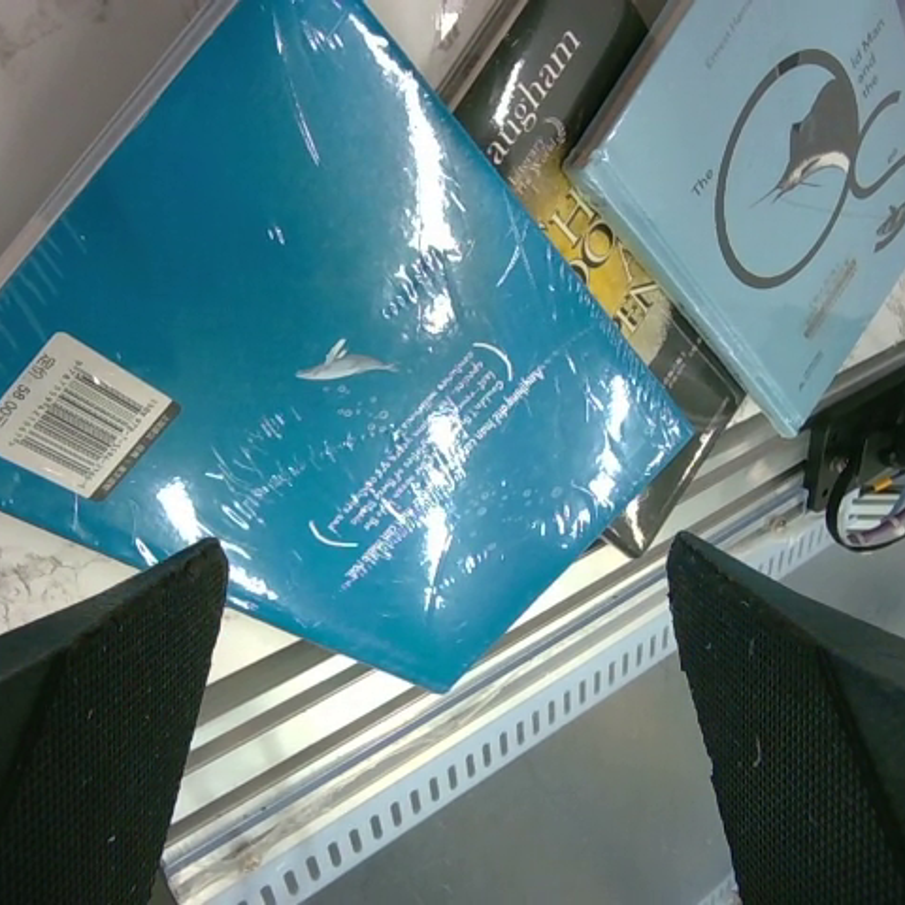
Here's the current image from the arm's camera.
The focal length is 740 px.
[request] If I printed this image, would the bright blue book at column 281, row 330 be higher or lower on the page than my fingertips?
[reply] Higher
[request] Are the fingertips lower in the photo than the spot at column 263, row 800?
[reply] No
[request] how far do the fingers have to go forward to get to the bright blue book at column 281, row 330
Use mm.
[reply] 67 millimeters
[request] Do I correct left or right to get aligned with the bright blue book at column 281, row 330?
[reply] Left
